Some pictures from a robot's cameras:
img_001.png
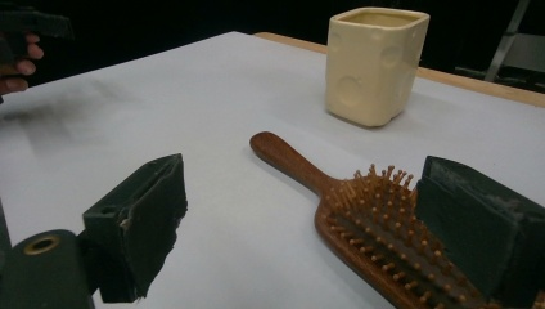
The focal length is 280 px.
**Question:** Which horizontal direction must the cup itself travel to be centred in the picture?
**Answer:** left

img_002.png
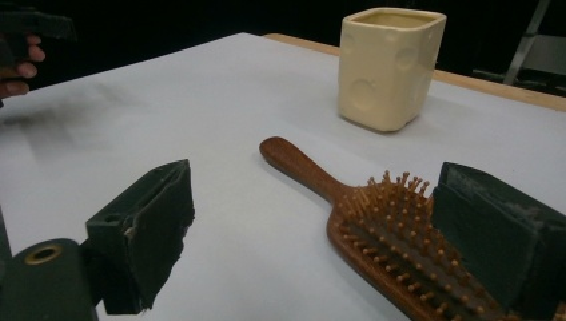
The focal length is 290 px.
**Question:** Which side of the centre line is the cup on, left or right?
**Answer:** right

